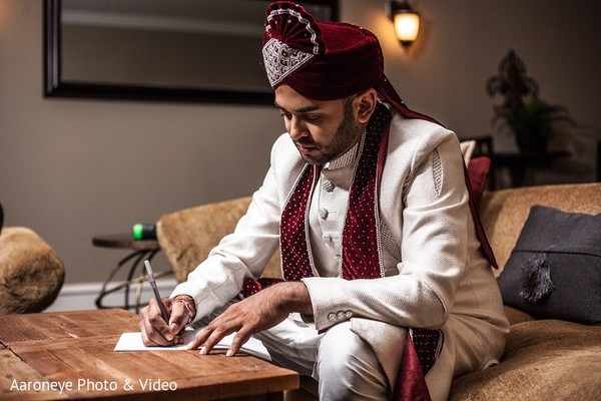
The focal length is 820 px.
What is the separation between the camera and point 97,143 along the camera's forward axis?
4.77 m

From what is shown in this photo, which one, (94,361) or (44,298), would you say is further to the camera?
(44,298)

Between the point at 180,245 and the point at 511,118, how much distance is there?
359 centimetres

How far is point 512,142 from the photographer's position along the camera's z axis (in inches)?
239

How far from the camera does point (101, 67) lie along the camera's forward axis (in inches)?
185

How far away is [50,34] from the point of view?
180 inches

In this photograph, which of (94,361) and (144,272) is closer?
(94,361)

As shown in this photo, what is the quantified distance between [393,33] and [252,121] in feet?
3.93

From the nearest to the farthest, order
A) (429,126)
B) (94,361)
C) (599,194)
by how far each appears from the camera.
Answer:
(94,361), (429,126), (599,194)

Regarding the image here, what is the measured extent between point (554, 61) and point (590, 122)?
557 millimetres

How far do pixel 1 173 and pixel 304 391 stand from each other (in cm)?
316

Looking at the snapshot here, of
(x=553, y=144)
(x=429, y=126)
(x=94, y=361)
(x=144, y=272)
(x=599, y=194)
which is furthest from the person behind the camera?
(x=553, y=144)

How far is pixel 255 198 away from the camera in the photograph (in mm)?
2109

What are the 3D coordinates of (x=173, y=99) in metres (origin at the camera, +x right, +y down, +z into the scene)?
(-0.76, -0.60, 4.91)

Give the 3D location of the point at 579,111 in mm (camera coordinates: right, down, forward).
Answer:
(2144, -681, 6324)

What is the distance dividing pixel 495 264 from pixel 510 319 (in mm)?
627

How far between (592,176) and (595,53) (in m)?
0.96

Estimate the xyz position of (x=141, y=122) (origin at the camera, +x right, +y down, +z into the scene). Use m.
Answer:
(-0.94, -0.46, 4.87)

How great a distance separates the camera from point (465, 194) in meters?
1.73

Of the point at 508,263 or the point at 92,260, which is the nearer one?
the point at 508,263

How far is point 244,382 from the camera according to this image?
1.33 m

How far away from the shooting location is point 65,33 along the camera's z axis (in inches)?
181

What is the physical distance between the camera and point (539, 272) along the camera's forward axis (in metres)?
2.36
